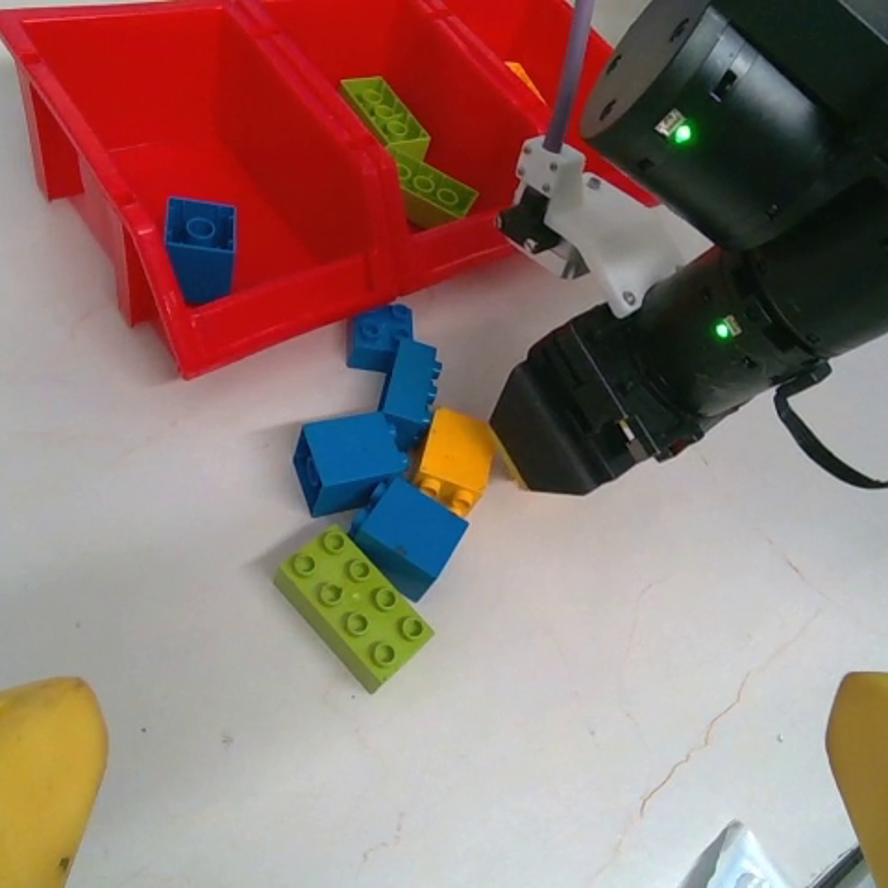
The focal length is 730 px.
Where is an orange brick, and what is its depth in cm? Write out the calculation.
Location: (461, 456)
Opposite edges: (422, 448), (491, 476)
Apparent size = √((491 - 422)² + (476 - 448)²) = 74 px
Physical size ≈ 3.4 cm
Depth = focal length × physical size / apparent size = 730 × 3.4 / 74 = 33.5 cm
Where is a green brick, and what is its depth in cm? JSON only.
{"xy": [354, 604], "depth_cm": 29.5}
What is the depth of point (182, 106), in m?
0.41
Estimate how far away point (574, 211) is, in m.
0.28
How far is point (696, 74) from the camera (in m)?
0.18
